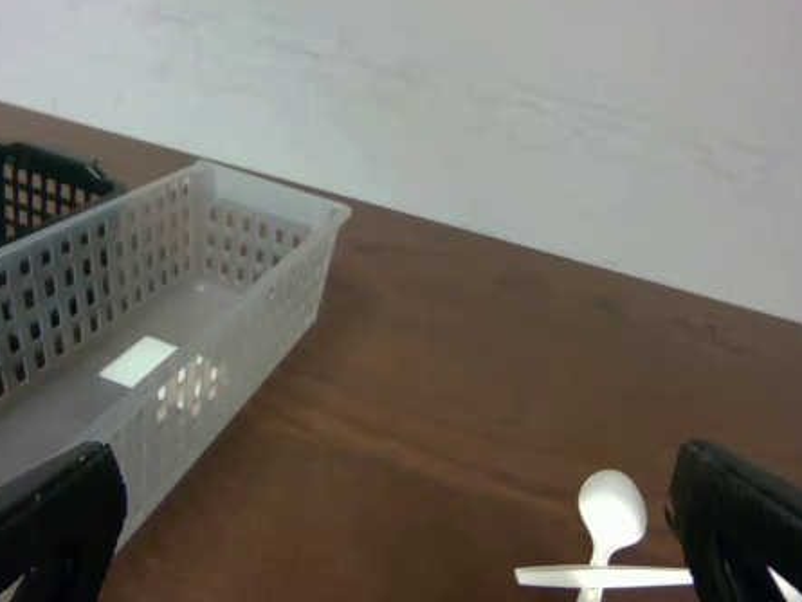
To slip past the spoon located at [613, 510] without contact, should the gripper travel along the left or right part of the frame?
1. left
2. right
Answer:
1. left
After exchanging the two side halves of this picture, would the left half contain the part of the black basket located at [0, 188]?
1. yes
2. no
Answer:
2. no
